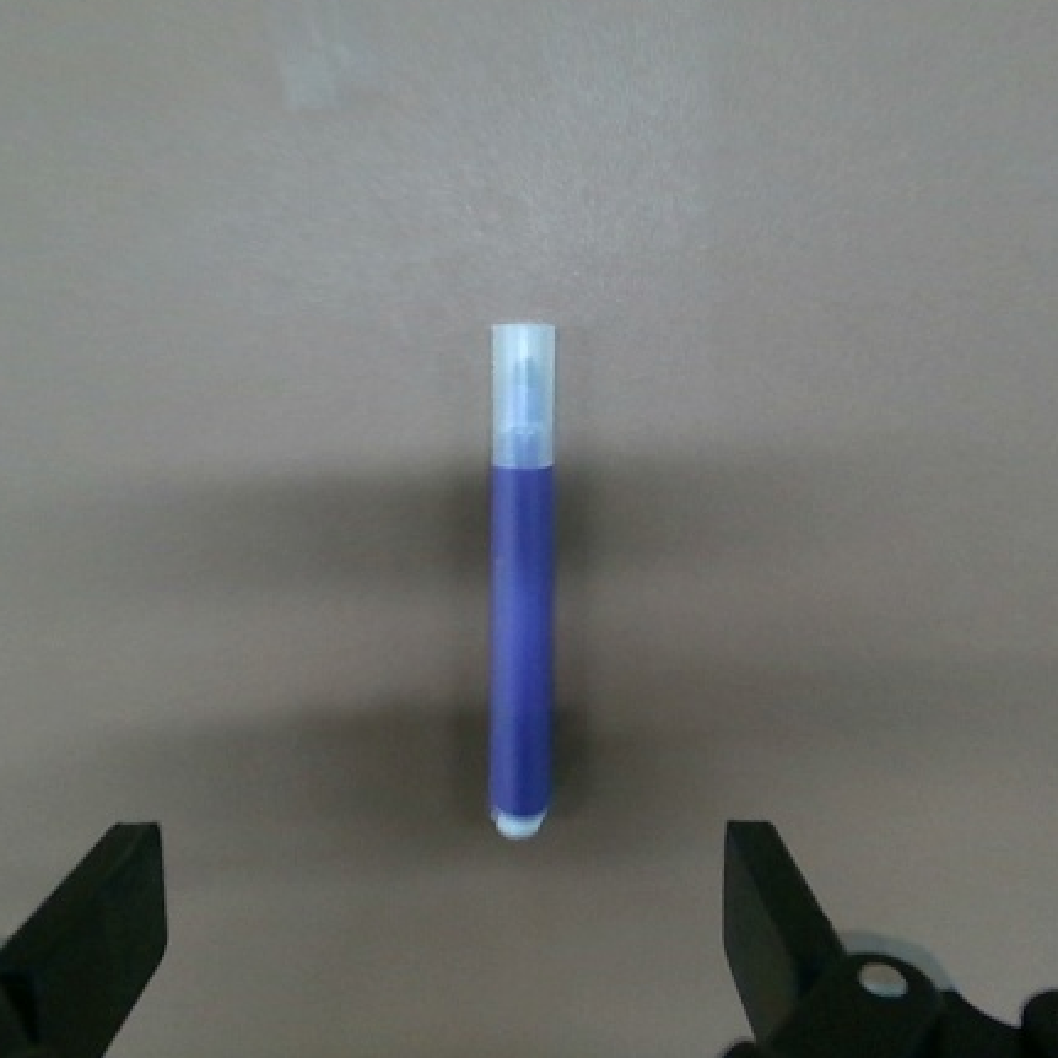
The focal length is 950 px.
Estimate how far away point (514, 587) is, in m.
0.241
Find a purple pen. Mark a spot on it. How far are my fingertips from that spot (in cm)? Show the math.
Where the fingertips would meet: at (446, 844), depth ≈ 16.4 cm
Purple pen: at (524, 614), depth ≈ 24.2 cm
Forward = object depth - fingertip depth = 24.2 - 16.4 = 7.8 cm
Right of the fingertips ≈ 1.5 cm
Down from the fingertips ≈ -2.9 cm
Total distance = √(forward² + right² + down²) = √(7.8² + 1.5² + (-2.9)²) = 8.5 cm
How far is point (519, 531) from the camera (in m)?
0.238
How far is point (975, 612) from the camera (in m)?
0.248
